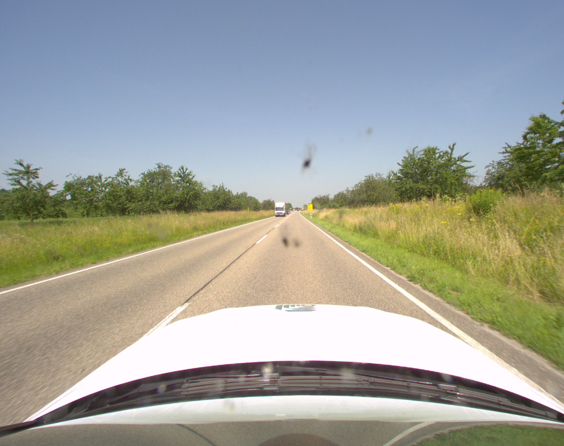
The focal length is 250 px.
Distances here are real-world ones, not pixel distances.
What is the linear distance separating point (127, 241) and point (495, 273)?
47.3 ft

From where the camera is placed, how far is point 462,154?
24.7 meters

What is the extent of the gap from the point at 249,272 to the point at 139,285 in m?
2.37

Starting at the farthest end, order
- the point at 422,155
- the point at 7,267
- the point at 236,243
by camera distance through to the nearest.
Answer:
the point at 422,155 > the point at 236,243 > the point at 7,267

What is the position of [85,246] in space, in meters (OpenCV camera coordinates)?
(-8.05, 0.93, 10.53)

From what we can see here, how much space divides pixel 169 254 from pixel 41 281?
3.66m

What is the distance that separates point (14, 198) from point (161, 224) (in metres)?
10.1

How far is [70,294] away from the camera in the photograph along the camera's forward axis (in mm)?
4913

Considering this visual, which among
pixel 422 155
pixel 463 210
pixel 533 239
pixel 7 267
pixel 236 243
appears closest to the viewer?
pixel 533 239

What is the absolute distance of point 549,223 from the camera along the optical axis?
19.0 ft

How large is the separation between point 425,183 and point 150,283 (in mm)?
29246

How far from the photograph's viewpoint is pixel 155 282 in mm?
5545

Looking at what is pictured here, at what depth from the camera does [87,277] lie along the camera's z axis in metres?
6.07

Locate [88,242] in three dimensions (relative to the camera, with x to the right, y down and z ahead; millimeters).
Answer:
(-8076, 799, 10715)

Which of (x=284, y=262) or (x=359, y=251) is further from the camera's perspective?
(x=359, y=251)

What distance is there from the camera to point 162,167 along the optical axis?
51.5 m

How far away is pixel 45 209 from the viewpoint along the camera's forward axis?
17963 mm

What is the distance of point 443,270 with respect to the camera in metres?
5.89

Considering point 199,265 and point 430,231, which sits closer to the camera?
point 199,265

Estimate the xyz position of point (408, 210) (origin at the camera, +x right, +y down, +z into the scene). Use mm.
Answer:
(7474, -714, 14158)

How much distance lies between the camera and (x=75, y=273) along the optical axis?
657 centimetres

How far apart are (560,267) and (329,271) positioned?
4.27 metres

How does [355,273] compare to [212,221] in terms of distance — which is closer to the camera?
[355,273]
